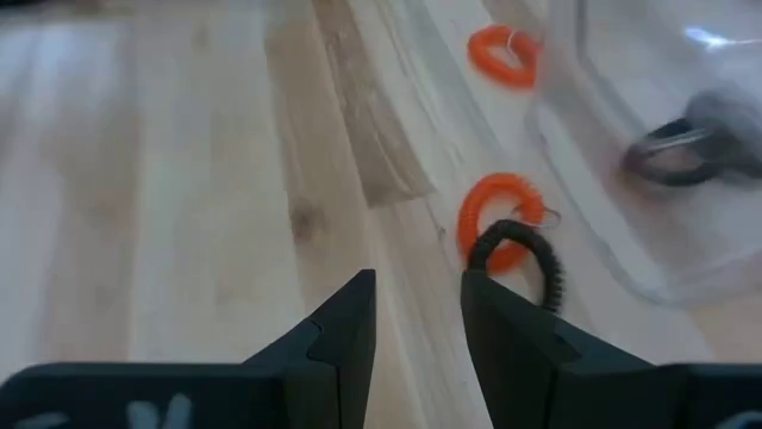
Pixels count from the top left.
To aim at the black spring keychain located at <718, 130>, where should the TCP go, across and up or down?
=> Right: 0.167 m, up: 0.027 m.
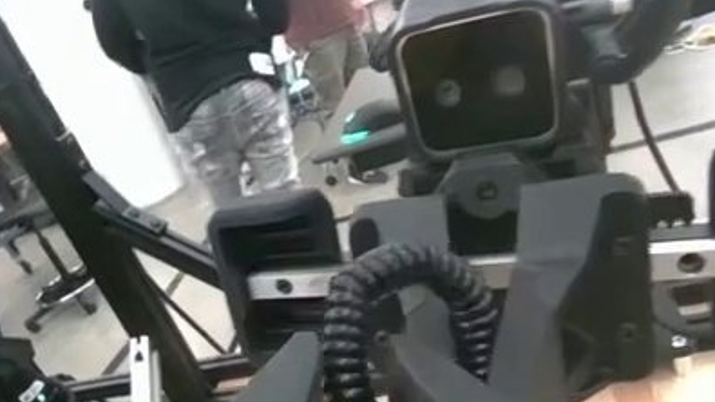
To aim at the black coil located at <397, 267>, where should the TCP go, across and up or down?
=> Right: 0.010 m, up: 0.011 m.
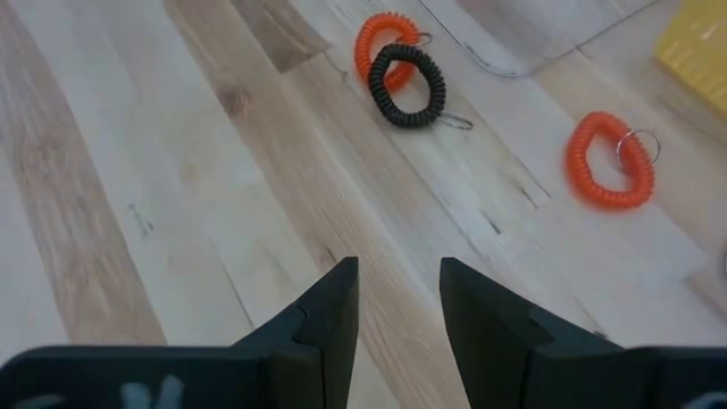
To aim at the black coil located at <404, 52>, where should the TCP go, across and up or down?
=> Right: 0.014 m, up: 0.065 m.
